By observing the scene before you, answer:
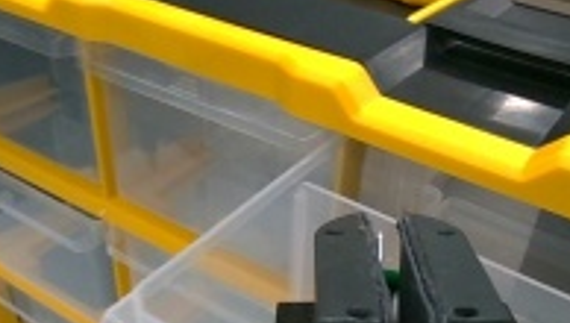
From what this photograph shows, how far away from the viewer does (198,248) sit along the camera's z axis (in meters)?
0.159

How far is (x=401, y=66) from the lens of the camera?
0.218 meters

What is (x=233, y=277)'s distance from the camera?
176mm

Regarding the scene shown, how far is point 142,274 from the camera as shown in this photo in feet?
1.067

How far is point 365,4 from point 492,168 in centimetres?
15.4

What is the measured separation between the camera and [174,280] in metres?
0.154

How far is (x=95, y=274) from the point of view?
348 millimetres

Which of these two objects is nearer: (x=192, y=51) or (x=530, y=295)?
(x=530, y=295)

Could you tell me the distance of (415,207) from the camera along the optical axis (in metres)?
0.210

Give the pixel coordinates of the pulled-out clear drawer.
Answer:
(207, 274)

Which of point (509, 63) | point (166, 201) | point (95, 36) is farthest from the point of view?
point (166, 201)

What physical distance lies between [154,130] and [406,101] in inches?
4.49

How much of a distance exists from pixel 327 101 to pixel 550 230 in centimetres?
7.7

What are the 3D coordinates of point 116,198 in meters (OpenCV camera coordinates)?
(-0.079, 0.018, 0.306)

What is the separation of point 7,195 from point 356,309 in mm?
301

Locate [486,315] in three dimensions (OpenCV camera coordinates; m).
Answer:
(0.026, 0.020, 0.079)

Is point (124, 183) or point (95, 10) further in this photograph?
point (124, 183)

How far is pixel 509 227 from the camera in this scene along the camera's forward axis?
191 mm
